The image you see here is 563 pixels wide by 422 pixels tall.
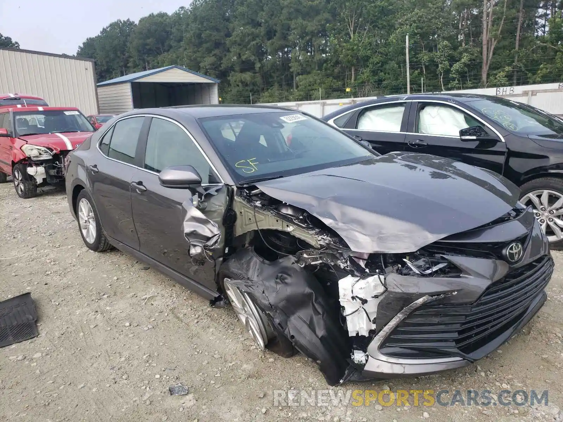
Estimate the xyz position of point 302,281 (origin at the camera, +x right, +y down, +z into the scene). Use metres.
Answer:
(0.12, 0.39, 2.47)

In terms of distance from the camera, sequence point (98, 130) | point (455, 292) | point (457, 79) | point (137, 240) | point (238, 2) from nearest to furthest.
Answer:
point (455, 292), point (137, 240), point (98, 130), point (457, 79), point (238, 2)

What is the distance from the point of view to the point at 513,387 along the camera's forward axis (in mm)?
2488

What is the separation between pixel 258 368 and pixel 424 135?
12.4 ft

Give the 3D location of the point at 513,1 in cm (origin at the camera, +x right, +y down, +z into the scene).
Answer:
(2122, -1913, 4034)

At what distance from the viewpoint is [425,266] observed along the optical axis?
7.17 ft

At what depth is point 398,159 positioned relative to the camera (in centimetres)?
344

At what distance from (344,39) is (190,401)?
56.1 meters

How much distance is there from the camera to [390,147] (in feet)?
18.6

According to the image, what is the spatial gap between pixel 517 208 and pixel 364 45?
50223 mm

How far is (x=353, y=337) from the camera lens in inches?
90.4

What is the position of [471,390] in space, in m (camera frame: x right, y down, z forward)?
(1.07, 1.01, 2.48)

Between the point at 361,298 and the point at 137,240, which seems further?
the point at 137,240

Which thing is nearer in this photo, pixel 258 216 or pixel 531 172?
pixel 258 216

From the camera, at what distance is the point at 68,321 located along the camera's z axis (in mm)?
3531

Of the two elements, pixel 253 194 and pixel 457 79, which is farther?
pixel 457 79

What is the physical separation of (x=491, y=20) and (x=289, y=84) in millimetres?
27856

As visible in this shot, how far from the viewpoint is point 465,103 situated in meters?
5.22

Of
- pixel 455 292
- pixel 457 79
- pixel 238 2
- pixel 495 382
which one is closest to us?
pixel 455 292

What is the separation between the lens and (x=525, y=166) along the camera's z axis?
15.0 feet

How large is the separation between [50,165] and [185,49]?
225ft

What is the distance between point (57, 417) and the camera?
2.45 metres

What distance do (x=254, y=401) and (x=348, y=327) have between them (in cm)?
73
